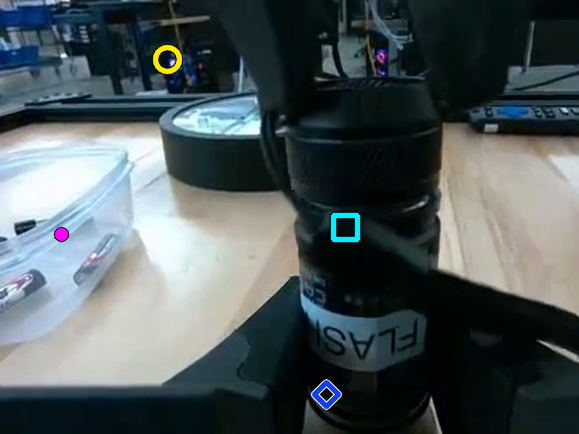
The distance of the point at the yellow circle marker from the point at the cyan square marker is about 158.8 inches.
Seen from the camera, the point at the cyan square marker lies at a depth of 2.7 inches.
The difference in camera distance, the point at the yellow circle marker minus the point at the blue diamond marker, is 143.7 inches.
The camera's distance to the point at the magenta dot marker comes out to 7.4 inches.
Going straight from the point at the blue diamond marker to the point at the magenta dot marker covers 5.9 inches.
